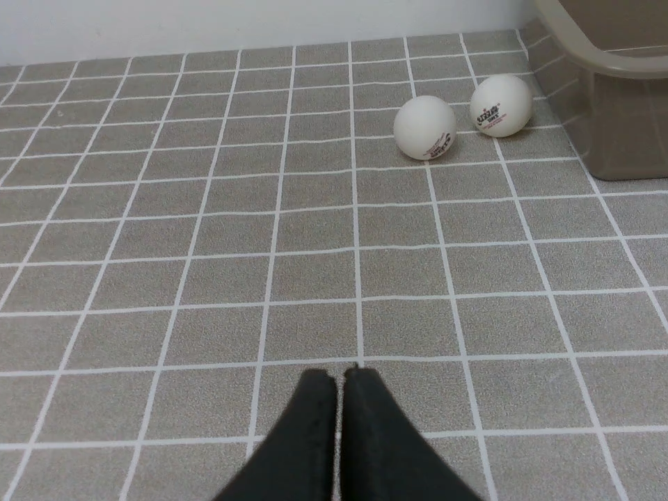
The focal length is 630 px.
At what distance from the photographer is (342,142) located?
1.418ft

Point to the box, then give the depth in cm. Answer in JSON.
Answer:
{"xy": [643, 138], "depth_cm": 36.5}

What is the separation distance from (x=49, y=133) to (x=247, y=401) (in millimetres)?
289

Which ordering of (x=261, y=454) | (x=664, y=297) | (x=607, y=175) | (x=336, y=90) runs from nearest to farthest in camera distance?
(x=261, y=454)
(x=664, y=297)
(x=607, y=175)
(x=336, y=90)

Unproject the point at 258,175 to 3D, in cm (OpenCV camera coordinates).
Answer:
(-4.9, -4.9, 40.4)

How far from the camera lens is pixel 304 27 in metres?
0.551

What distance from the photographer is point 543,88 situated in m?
0.475

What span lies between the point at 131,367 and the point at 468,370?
154mm

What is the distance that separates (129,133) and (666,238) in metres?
0.352

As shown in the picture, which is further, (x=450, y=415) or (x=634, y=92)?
(x=634, y=92)

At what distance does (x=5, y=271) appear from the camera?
34.1 centimetres

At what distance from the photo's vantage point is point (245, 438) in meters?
0.259

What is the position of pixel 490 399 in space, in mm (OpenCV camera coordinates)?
(68, 65, 274)

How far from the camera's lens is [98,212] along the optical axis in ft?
1.244

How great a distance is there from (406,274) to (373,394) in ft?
0.767

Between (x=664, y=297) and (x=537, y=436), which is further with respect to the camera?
(x=664, y=297)

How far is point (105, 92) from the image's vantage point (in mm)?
495

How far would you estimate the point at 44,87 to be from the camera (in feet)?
1.659
